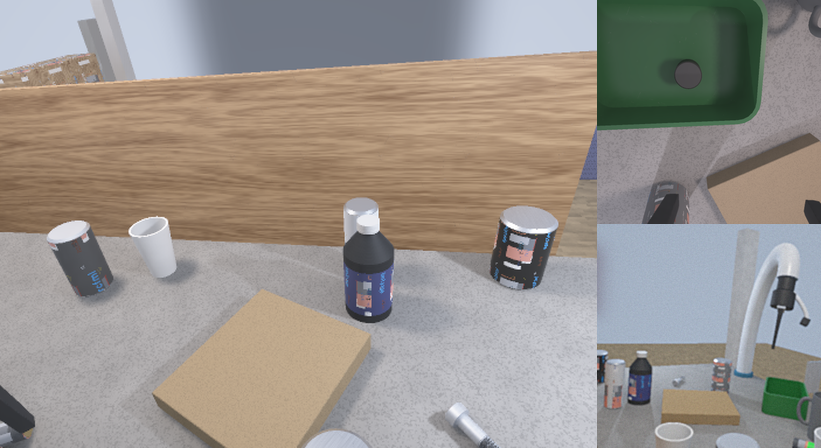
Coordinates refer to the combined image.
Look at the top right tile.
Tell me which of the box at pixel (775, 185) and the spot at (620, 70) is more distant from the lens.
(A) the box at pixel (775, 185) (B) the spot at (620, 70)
(A)

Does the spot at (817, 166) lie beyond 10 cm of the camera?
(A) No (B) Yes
(B)

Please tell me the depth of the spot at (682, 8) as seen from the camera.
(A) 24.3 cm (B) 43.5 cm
(A)

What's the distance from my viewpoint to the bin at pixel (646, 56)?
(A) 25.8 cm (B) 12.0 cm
(A)

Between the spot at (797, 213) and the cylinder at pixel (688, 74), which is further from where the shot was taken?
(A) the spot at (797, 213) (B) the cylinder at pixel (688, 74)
(A)

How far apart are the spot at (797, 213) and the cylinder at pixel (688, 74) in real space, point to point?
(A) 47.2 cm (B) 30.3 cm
(B)

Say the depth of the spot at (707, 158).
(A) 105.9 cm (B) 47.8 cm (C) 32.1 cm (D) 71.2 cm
(C)

